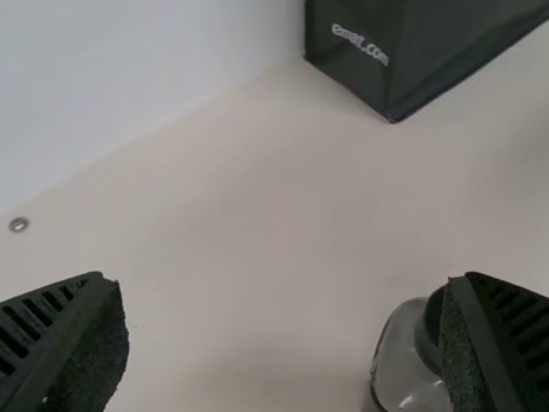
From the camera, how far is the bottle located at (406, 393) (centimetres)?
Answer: Somewhere near 22.7 cm.
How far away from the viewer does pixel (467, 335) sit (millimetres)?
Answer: 97 mm from the camera.
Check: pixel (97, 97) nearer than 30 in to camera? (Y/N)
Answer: Y.
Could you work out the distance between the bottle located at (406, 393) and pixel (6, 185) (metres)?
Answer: About 0.365 m, straight-line.
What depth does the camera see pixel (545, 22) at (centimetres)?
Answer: 59.4 cm or so.
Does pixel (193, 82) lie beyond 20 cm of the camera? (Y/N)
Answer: Y.
